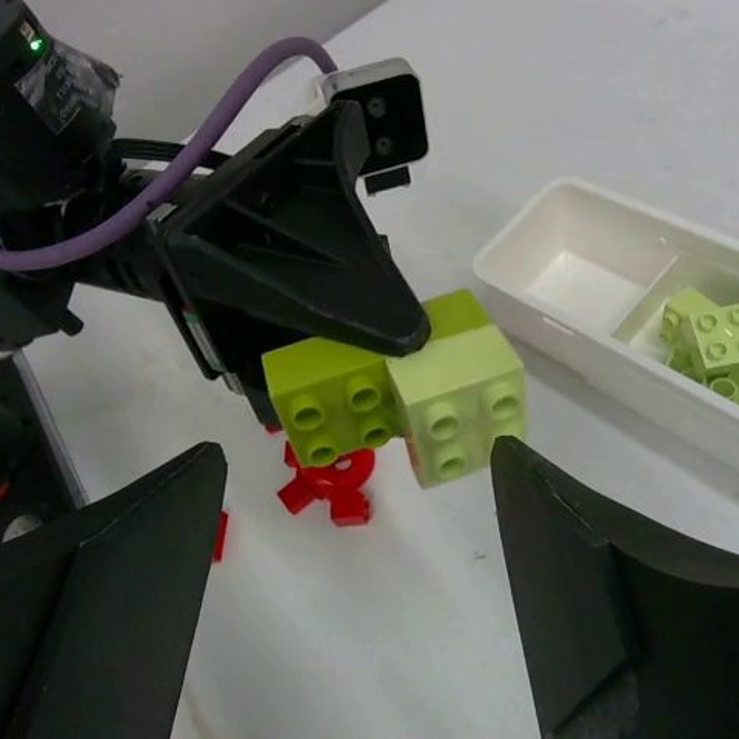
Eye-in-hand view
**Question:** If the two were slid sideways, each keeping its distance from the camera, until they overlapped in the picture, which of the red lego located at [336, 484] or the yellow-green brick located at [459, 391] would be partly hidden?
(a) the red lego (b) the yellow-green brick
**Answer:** a

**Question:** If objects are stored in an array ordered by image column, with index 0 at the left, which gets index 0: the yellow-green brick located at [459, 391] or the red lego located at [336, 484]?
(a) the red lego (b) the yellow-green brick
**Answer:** a

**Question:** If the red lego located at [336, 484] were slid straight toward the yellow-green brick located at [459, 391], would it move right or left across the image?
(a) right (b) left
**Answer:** a

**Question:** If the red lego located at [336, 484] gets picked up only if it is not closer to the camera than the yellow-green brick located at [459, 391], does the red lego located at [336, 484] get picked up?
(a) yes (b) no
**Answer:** a

